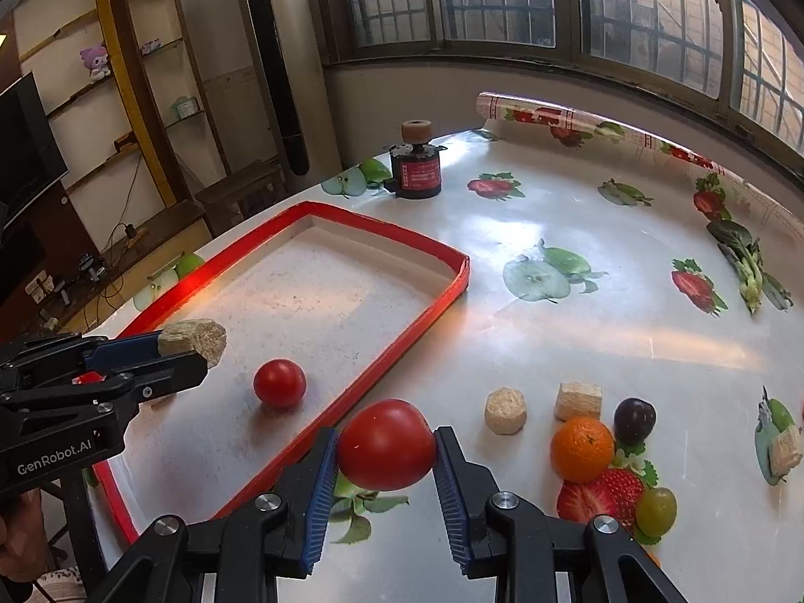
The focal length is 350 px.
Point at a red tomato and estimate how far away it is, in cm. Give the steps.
Pixel: (388, 445)
Edge pixels: (340, 470), (428, 426)
Size in pixels = sqrt((428 - 340)^2 + (470 - 426)^2) = 98 px
Actual size: about 3.1 cm
Depth = focal length * actual size / size in pixels = 350 * 3.1 / 98 = 11.1 cm
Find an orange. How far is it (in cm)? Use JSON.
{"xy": [581, 450], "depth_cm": 14.7}
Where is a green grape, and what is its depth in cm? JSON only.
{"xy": [656, 506], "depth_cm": 12.4}
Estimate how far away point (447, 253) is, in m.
0.258
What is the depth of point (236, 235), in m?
0.339
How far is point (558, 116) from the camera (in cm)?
37.8
